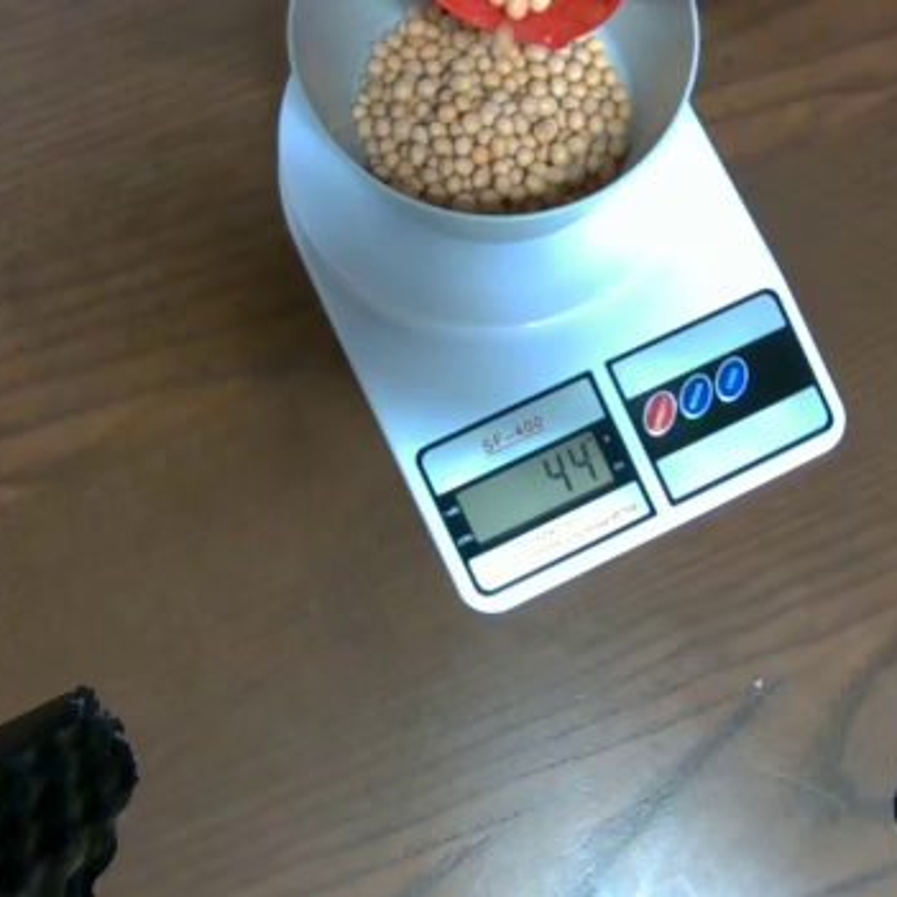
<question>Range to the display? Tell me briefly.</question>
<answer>The display lies at roughly 28.7 cm from the camera.</answer>
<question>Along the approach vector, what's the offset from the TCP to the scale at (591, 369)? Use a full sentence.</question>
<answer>Ignoring sideways offset, the scale is ahead of the fingertips along the tool axis by 20.3 cm.</answer>
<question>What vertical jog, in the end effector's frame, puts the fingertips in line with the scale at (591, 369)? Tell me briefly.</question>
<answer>Move 2.6 cm down.</answer>
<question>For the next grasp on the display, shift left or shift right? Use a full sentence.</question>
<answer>Aligning the TCP with the display requires a shift to the right.</answer>
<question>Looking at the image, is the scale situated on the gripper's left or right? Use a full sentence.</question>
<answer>The side of the gripper that the scale is on is the right.</answer>
